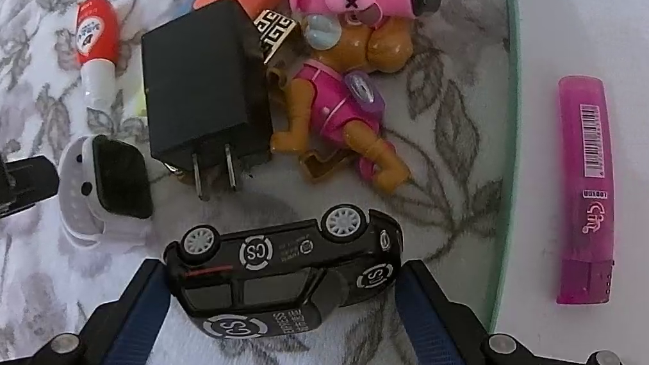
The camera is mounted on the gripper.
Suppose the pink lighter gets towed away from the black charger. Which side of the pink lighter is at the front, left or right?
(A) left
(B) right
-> B
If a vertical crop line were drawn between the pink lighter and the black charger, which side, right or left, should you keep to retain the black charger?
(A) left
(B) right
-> A
